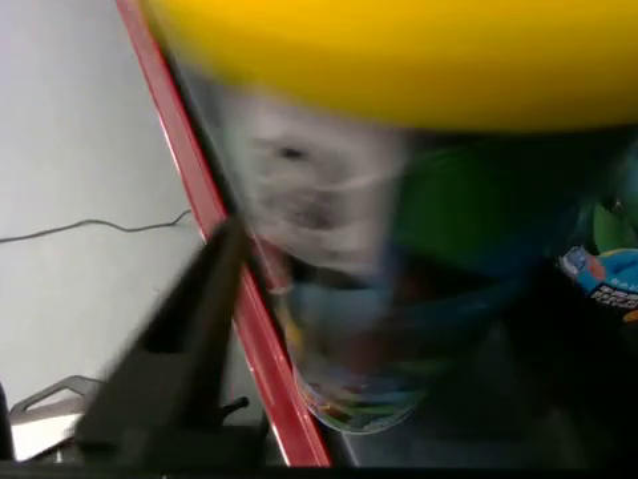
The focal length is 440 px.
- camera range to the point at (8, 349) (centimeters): 121
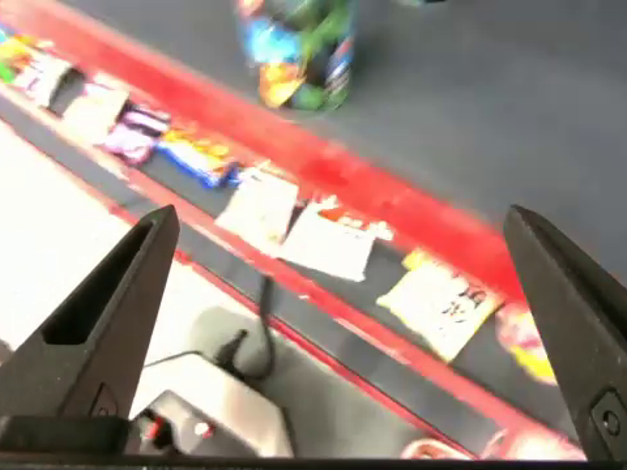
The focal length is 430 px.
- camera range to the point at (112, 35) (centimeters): 36
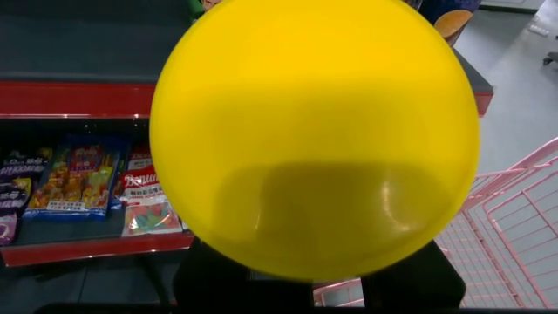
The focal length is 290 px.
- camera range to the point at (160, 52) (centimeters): 40
